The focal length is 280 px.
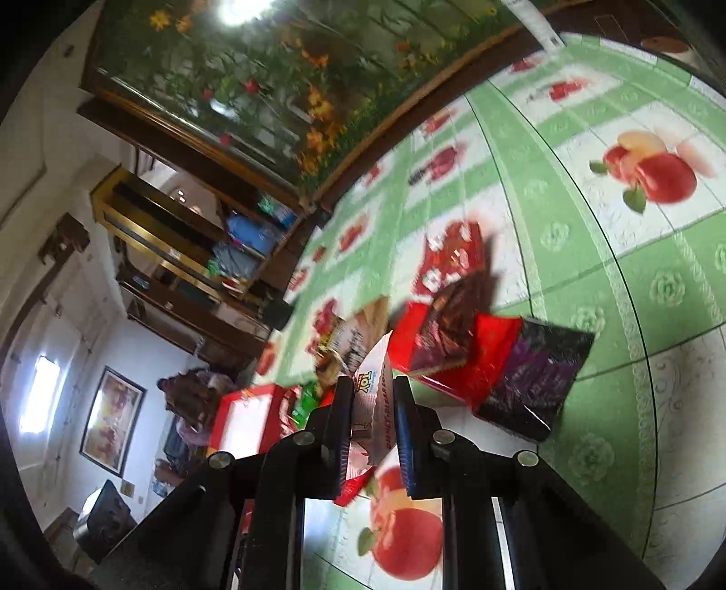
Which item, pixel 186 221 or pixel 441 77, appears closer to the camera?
pixel 441 77

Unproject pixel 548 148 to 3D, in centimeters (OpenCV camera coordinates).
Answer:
(16.2, -15.0, 18.3)

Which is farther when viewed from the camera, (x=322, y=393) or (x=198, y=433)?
(x=198, y=433)

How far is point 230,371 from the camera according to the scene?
156.73 inches

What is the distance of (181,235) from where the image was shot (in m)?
1.912

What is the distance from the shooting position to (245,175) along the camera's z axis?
134.8 centimetres

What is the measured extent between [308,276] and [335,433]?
0.520 m

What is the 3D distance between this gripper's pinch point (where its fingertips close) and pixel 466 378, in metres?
0.054

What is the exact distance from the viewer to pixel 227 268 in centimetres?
180.3

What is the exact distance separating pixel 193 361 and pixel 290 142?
4570 millimetres

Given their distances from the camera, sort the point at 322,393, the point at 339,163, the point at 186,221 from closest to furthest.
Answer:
the point at 322,393
the point at 339,163
the point at 186,221

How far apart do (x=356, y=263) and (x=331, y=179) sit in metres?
1.139

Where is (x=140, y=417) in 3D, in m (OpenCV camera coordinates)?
(-3.988, 1.821, 3.365)

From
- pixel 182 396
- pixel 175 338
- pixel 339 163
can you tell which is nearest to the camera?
pixel 339 163

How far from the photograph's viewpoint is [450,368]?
15.4cm

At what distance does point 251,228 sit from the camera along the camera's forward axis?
5.422 ft

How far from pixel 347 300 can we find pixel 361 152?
3.558 feet

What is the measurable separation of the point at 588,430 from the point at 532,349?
5.2 centimetres

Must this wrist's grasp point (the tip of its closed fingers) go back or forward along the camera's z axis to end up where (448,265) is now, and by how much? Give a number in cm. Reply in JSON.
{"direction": "forward", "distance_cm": 7.2}

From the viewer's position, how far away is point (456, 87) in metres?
0.813

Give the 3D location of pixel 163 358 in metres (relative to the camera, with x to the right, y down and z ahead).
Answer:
(-3.755, 0.833, 4.007)

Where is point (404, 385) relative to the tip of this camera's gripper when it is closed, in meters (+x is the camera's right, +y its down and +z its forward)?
(0.013, -0.007, -0.019)

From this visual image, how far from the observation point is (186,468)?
10.377 feet

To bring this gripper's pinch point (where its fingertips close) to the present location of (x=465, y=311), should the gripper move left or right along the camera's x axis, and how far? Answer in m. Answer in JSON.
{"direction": "right", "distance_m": 0.056}

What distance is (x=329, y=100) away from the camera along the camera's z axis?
3.326ft

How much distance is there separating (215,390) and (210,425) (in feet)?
1.451

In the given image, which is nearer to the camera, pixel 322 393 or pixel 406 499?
pixel 406 499
